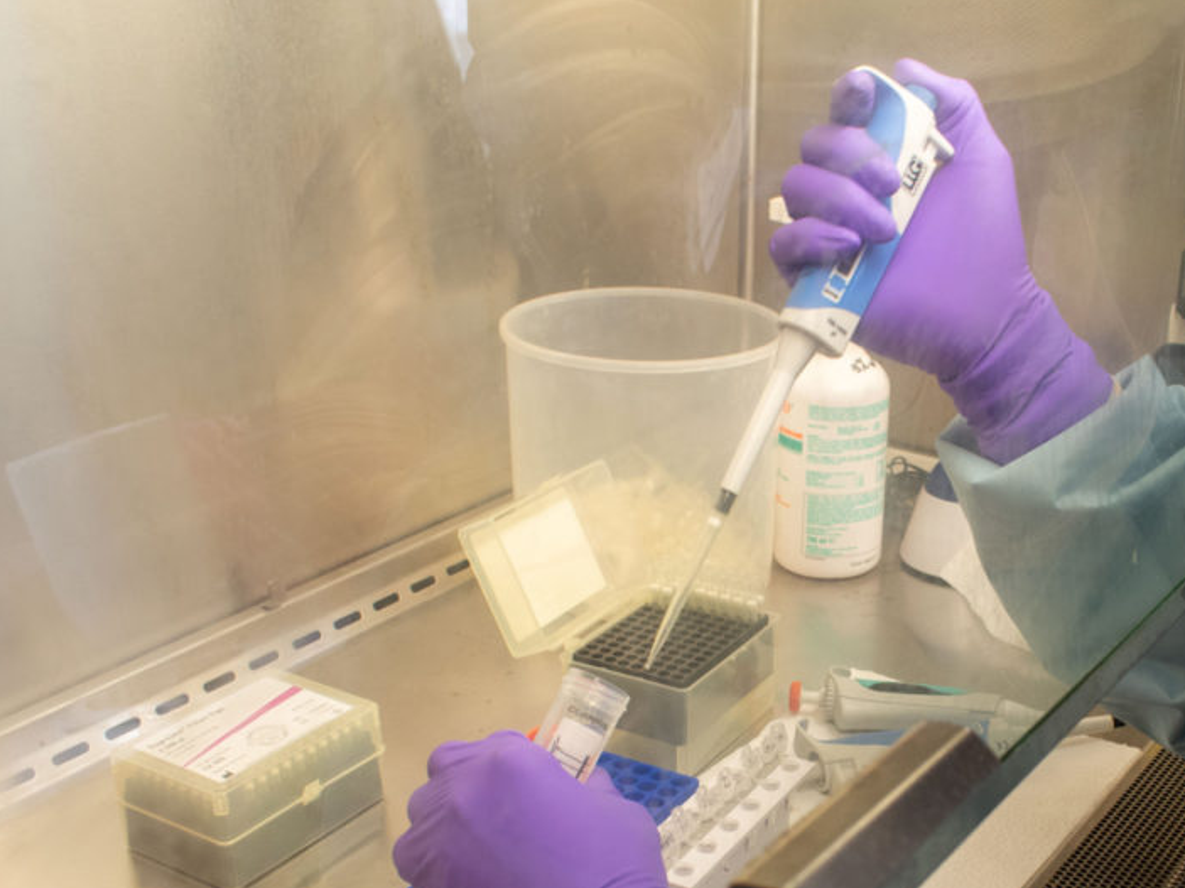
Prompt: Tell me how far into the scene the plastic beaker at [647, 412] sits, measured from the camera. I need it in centimetres. Number only.
Response: 94.2

Prompt: Tell me how far into the scene the pipette tip box at [616, 606] sits, measured from the camera. I need it in centimetres. Number only.
Response: 92.2

Prompt: Tell me how far into the scene pixel [993, 26] sits, measured from the camera. I need it in centimetres. Number only.
Response: 103.4

Prompt: Tell me how far into the scene pixel [370, 878] sits, measured from the camera. I need it in centimetres. Number only.
Response: 79.3

Prompt: Tell me how far into the scene pixel [643, 24] sits, measured from the camera. I need it in centimetres. Number only.
Response: 104.3

Prompt: Tell me how far into the scene pixel [976, 316] sits, measured from the camera. I need it in centimetres. Number only.
Response: 99.3

Prompt: What's the spatial distance between the pipette tip box at [616, 606] and the plastic beaker at [647, 412], in centimetres? Number only.
Response: 10.9

Prompt: What is the Euclidean distance between pixel [643, 24] and pixel [993, 26], in centimetres? Number only.
Response: 21.0

